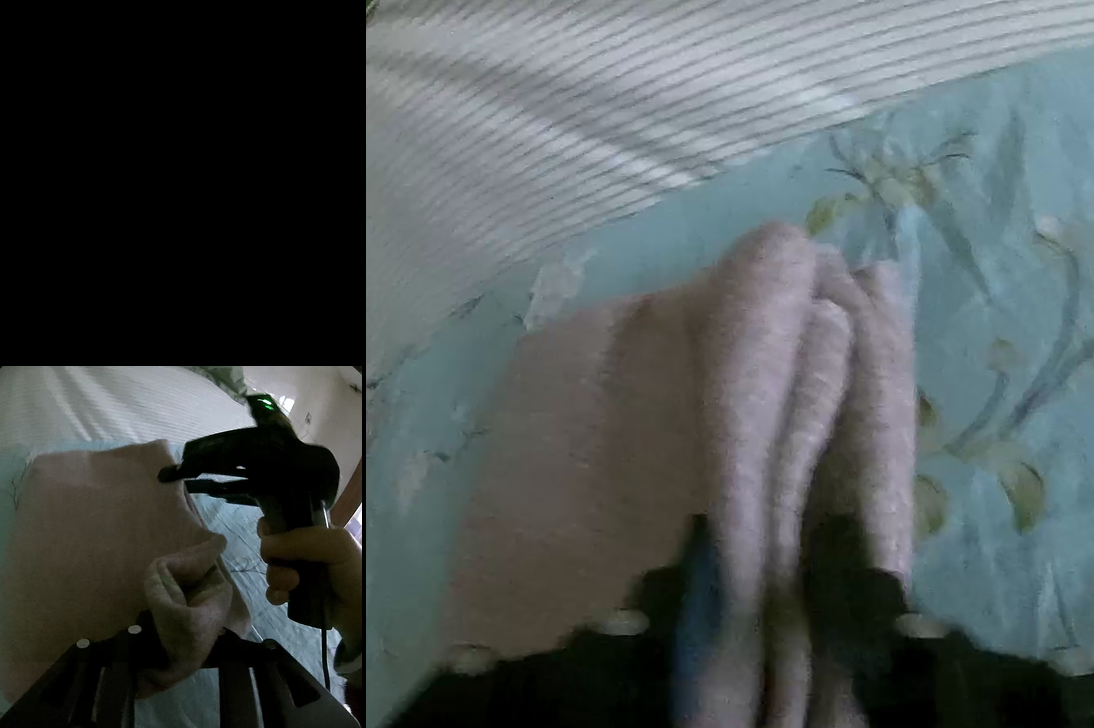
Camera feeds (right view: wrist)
Hey, which is nearer the camera, the white striped cover at (772,24) or the garment at (576,451)?

The closer one is the garment.

Of the two, pixel (390,287) and pixel (653,422), which is closest to the camera?

Looks like pixel (653,422).

Let me check the distance from the white striped cover at (772,24) to the garment at (576,451).

I get 25.8cm.

I'd like the distance from the camera to pixel (633,49).

27.1cm from the camera.

how about pixel (950,182), is it farther than 50cm from the camera
(Y/N)

N

How much larger is the depth of pixel (623,222) than that of pixel (587,83)?

By about 6.7cm.

Say the depth of pixel (426,371).

Roughly 47.5cm from the viewpoint.

Please estimate how far pixel (426,371) lies from pixel (623,222).

Somewhere around 29.5cm.

